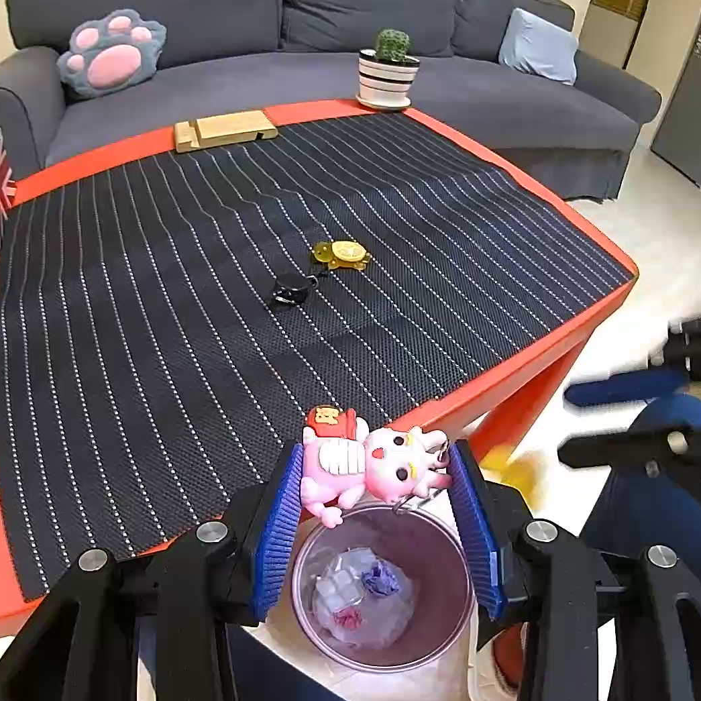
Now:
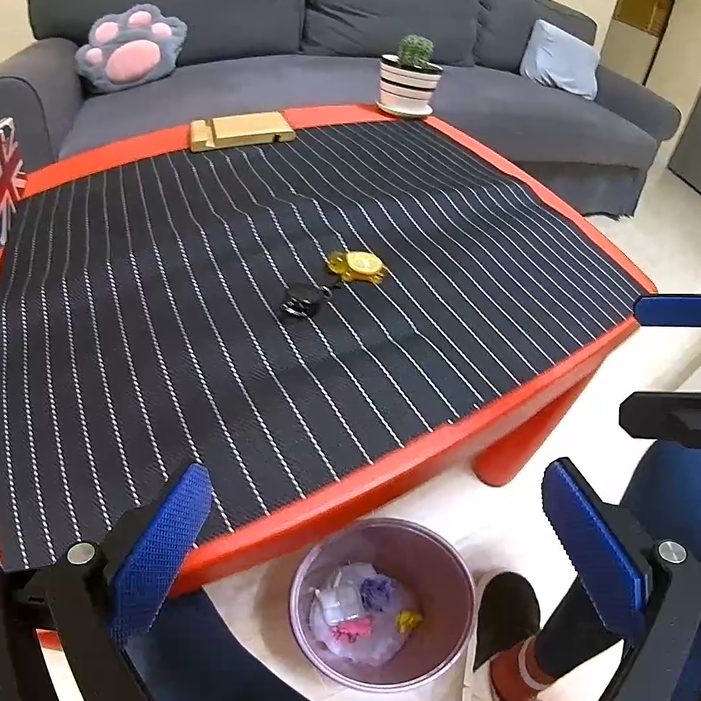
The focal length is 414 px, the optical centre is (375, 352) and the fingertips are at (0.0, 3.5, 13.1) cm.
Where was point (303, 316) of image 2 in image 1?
[292, 304]
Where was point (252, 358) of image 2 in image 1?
[246, 346]
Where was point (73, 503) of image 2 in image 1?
[81, 497]
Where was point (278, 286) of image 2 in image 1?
[267, 277]
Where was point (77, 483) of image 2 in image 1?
[83, 478]
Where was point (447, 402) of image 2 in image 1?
[433, 378]
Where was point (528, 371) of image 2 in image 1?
[511, 348]
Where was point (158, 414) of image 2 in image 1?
[159, 405]
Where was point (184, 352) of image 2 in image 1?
[180, 344]
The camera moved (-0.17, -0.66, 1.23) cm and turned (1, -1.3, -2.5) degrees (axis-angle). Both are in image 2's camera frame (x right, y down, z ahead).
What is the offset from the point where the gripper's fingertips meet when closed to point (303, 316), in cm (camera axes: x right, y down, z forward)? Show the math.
Match in image 1: (292, 304)
Lens distortion: small
Corrected for the turn = (292, 304) rotated by (-1, 1.3, 2.5) degrees = (304, 308)
Shift in y = 308 - 316 = -8 px, too small to triangulate
Depth ≈ 27.2 cm
Right of the camera = (x - centre x) × depth / focal length = (303 - 375) × 27.2 / 414 = -4.7 cm
Down from the camera = (y - centre y) × depth / focal length = (316 - 352) × 27.2 / 414 = -2.4 cm
From the fingertips = (right, down, depth) - fingertips = (-4.7, -2.4, 27.2) - (0.0, 3.5, 13.1) = (-4.7, -5.9, 14.1) cm
Between the fingers? no
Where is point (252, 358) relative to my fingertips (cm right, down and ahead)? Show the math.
Match in image 1: (246, 346)
Lens distortion: too large to triangulate
Depth ≈ 24.5 cm
Right of the camera ≈ -7.5 cm
Down from the camera ≈ 0.4 cm
From the fingertips = (right, down, depth) - fingertips = (-7.5, 0.4, 24.5) - (0.0, 3.5, 13.1) = (-7.5, -3.1, 11.4) cm
Between the fingers? no
